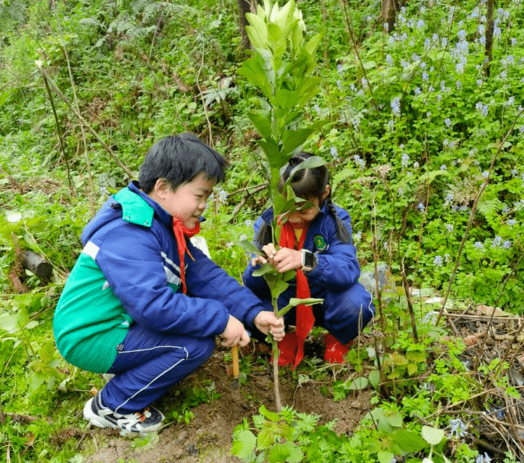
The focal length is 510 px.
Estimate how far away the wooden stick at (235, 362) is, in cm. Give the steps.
Endpoints: (234, 346), (236, 379)
True span ≈ 17.1 cm
Apparent span = √((236 - 234)² + (379 - 346)²) = 33 px
Distance = focal length × true span / apparent span = 510 × 17.1 / 33 = 264.3 cm
